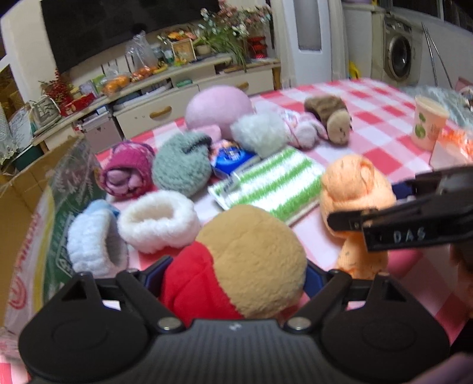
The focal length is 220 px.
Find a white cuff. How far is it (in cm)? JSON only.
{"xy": [160, 220], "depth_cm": 19.5}
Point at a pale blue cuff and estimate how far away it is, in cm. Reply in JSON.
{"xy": [89, 242], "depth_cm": 16.6}
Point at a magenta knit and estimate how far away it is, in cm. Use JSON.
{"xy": [127, 168], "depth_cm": 26.6}
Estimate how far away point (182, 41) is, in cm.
108.2
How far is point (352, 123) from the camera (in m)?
0.35
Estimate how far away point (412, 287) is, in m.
0.15
